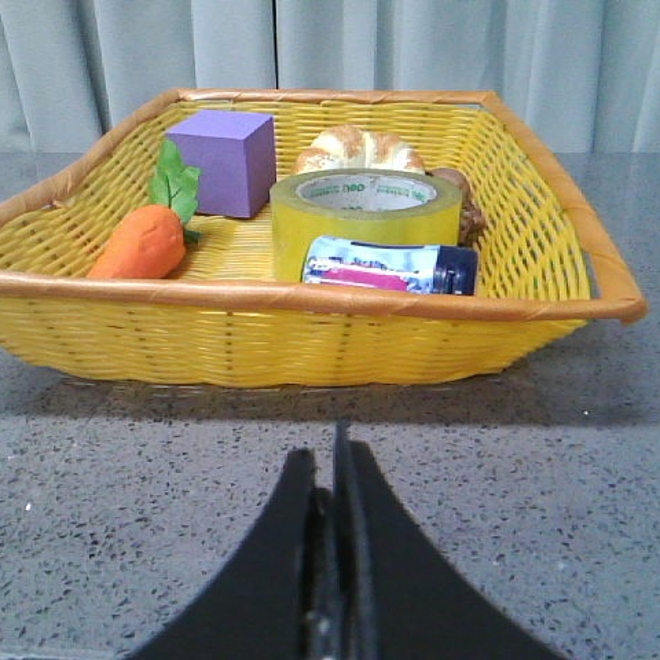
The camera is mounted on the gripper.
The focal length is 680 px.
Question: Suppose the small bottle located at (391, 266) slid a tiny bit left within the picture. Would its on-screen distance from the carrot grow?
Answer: No

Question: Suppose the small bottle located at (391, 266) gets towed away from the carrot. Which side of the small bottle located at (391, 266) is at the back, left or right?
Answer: Left

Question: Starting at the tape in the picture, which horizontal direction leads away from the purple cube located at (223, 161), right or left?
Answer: Right

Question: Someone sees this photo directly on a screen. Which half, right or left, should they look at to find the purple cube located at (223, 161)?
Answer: Left

